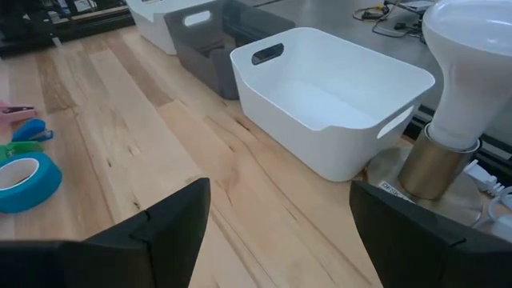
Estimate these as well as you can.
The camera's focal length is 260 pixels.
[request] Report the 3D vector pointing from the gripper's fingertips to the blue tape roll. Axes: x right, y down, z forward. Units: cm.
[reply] (-24.9, 1.3, 16.4)
